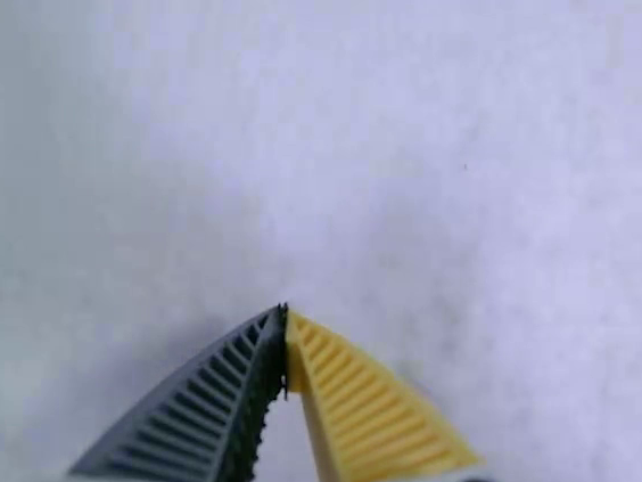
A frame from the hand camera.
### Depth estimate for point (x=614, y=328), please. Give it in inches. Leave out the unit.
5.8

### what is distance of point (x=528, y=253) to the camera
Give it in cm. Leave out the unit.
14.6

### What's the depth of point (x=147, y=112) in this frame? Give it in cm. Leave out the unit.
14.2

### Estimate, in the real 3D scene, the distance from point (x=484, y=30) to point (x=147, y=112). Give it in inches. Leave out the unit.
3.8

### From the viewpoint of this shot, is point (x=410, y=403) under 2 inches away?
nope

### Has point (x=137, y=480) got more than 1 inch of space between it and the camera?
yep

